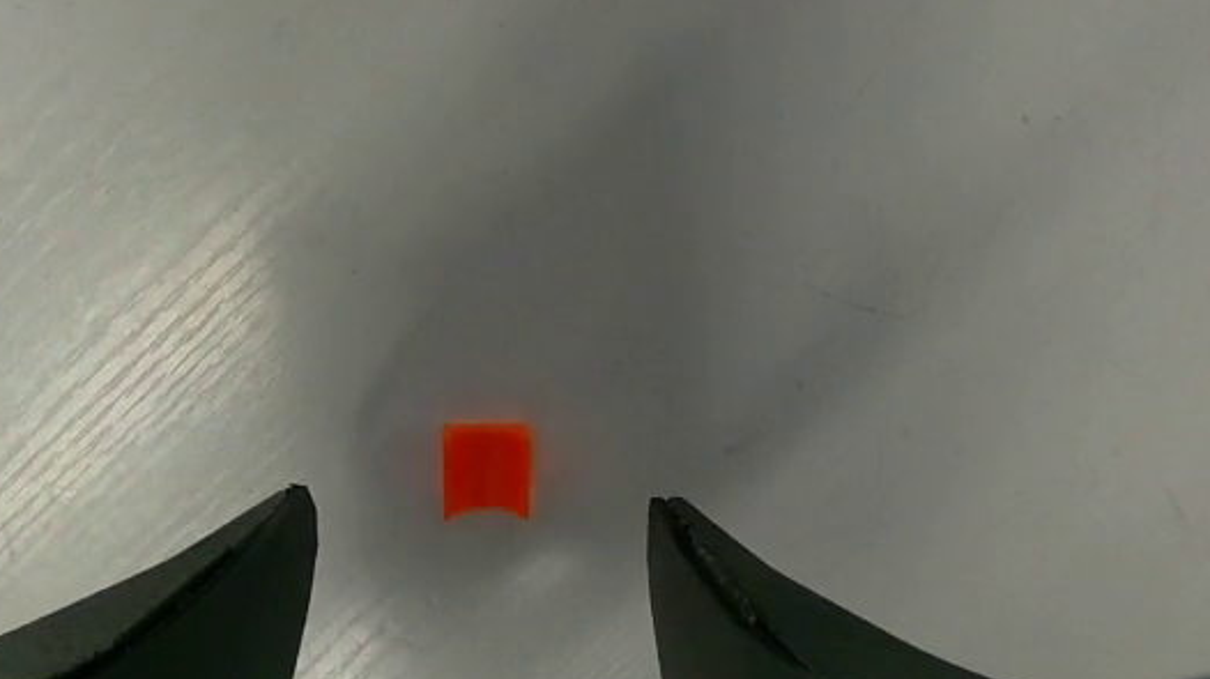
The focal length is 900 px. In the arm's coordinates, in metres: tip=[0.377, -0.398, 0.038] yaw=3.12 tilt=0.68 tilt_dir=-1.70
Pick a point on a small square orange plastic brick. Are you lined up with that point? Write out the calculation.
Small square orange plastic brick: pixel (484, 454)
Going straight down, the gripper lands at: (475, 475)
Error right in the image ~ 0.002 m
Error up in the image ~ 0.004 m
Image right, in the arm's axes = (cos(yaw), sin(yaw)) = (cos(3.12), sin(3.12)) = (-1.000, 0.022)
Image up, in the arm's axes = (-sin(yaw), cos(yaw)) = (-0.022, -1.000)
Move = error right * image right + error up * image up = 0.002 * (-1.000, 0.022) + 0.004 * (-0.022, -1.000) = (-0.002, -0.004) m
Target = tip + move = (0.377, -0.398) + (-0.002, -0.004) = (0.375, -0.402) m
Length of the move = sqrt((-0.002)**2 + (-0.004)**2) = 0.004 m
Lined up (within 0.02 m)? 0.004 < 0.02, so yes
